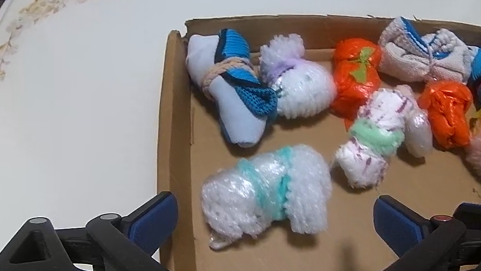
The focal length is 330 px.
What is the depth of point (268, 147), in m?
0.229
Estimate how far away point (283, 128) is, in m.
0.238
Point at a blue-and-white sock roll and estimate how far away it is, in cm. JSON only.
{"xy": [225, 88], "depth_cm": 21.1}
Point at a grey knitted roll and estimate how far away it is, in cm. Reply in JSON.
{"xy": [418, 53], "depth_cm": 24.8}
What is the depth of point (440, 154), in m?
0.237
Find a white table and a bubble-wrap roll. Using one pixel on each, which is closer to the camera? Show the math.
White table: pixel (59, 88), depth ≈ 24.9 cm
Bubble-wrap roll: pixel (266, 193), depth ≈ 17.2 cm
Compare the depths: 17.2 < 24.9
Answer: bubble-wrap roll
